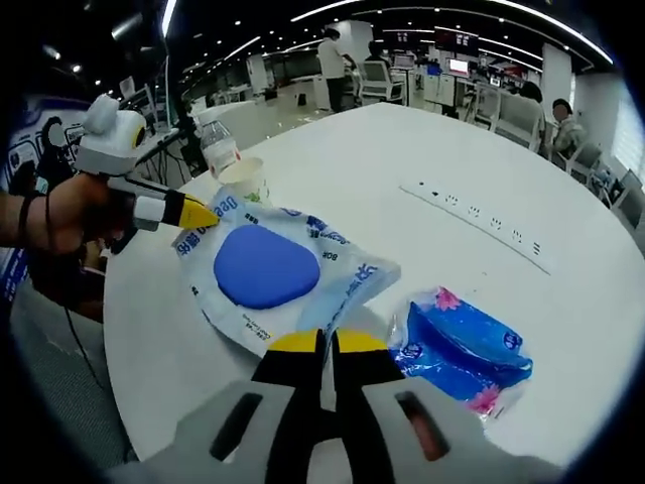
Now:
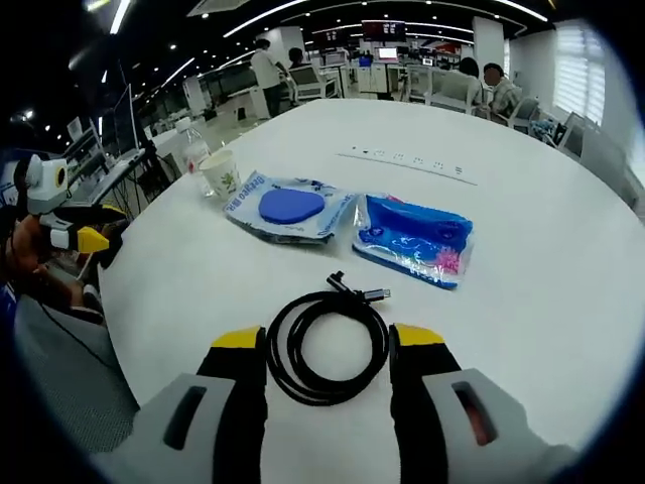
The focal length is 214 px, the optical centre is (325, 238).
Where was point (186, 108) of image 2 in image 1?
[248, 84]
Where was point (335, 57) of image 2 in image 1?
[404, 60]
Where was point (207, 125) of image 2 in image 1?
[266, 104]
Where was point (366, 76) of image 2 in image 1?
[433, 84]
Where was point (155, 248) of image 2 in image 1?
[162, 257]
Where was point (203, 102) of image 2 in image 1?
[265, 81]
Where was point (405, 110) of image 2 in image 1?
[479, 138]
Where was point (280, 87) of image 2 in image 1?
[344, 80]
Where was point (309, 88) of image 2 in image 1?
[376, 85]
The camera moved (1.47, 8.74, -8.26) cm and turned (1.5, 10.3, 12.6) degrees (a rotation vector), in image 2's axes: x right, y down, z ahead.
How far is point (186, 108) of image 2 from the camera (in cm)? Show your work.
In image 1: (248, 84)
Lens distortion: too large to triangulate
Estimated depth ≈ 408.3 cm
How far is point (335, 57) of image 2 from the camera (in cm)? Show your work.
In image 1: (404, 60)
Lens distortion: too large to triangulate
Estimated depth ≈ 250.6 cm
